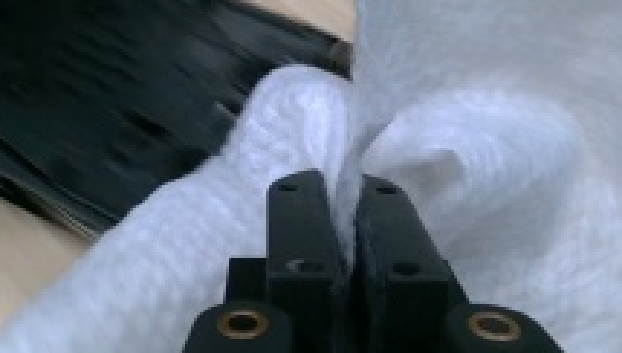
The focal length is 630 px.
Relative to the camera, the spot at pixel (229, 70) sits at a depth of 147 mm.
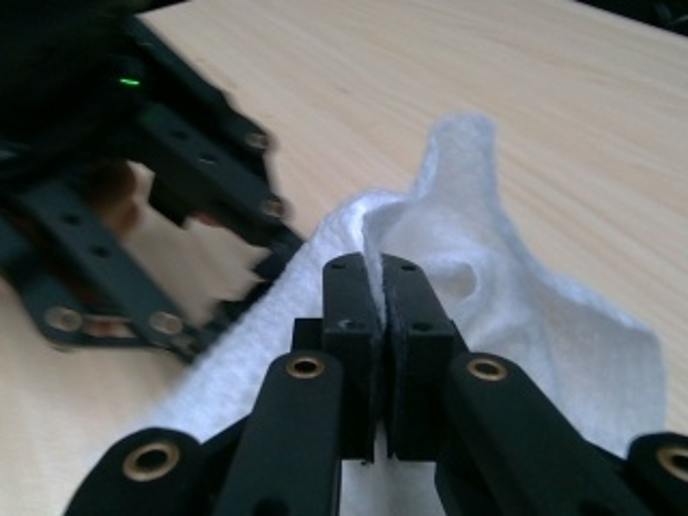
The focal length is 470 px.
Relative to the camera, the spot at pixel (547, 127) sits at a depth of 293 mm.
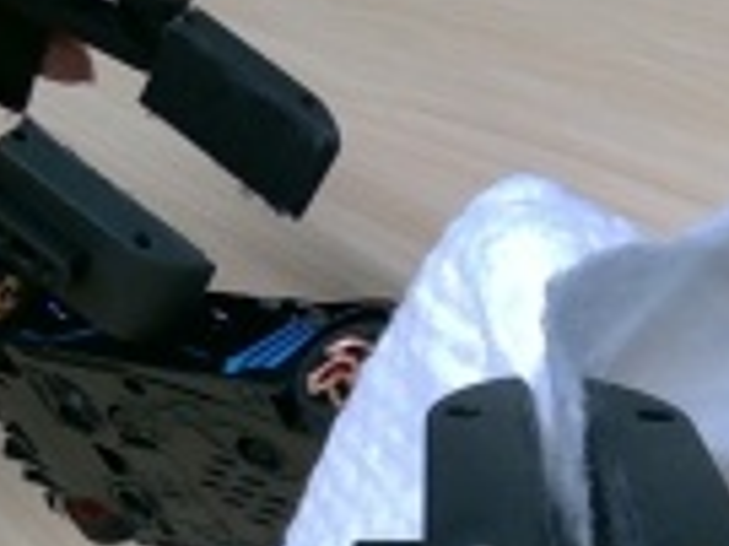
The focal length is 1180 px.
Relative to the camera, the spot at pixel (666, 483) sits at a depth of 83 mm.
